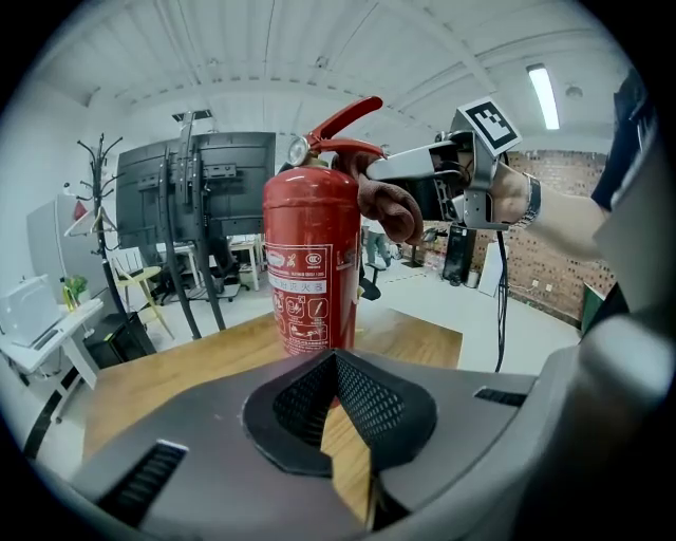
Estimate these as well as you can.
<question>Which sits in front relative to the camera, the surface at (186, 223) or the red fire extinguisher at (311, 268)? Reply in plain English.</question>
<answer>Of the two, the surface at (186, 223) and the red fire extinguisher at (311, 268), the one nearest the camera is the red fire extinguisher at (311, 268).</answer>
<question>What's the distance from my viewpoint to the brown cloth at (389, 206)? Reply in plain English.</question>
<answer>The scene depth at the brown cloth at (389, 206) is 16.2 cm.</answer>
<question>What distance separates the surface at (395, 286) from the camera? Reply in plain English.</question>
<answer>The photo places the surface at (395, 286) at a depth of 252.3 cm.</answer>
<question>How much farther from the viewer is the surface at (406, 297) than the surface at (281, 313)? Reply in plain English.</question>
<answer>Relative to the camera, the surface at (406, 297) is deeper than the surface at (281, 313) by 198.9 cm.</answer>
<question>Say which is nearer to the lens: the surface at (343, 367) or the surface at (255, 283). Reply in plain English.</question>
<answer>Comparing how far the surface at (343, 367) and the surface at (255, 283) are from the camera, the nearer is the surface at (343, 367).</answer>
